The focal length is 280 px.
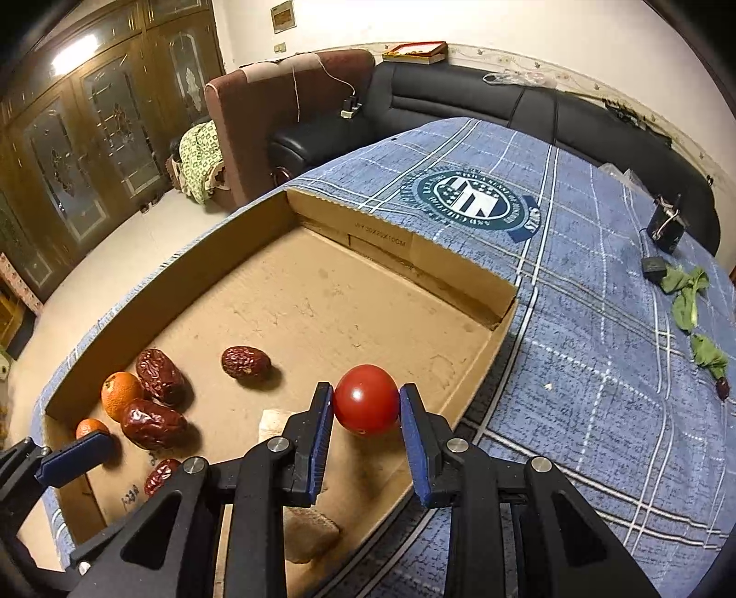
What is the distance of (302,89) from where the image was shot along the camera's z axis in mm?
1050

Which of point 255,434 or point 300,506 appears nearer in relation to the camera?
point 300,506

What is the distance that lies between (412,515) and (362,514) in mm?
25

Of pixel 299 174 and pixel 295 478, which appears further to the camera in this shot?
pixel 299 174

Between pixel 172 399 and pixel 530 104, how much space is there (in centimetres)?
132.9

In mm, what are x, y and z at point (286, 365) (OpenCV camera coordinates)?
(-45, 29, 161)

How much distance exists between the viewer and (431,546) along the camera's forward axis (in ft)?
0.33

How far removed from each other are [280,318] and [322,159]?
119.3 cm

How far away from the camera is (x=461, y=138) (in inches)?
14.34

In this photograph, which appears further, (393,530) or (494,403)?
(494,403)

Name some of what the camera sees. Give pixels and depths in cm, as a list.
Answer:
- tomato (367, 399): 11.0 cm
- cardboard tray (465, 275): 15.7 cm

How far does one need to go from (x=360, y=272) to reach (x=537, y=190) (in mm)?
261

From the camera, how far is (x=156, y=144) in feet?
6.44

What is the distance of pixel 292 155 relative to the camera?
1106mm

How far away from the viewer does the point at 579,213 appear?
0.25 metres

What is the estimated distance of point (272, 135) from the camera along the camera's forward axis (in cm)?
113.9

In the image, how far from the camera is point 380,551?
0.10m

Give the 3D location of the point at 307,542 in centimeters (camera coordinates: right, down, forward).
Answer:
(-2.2, 9.0, 8.5)
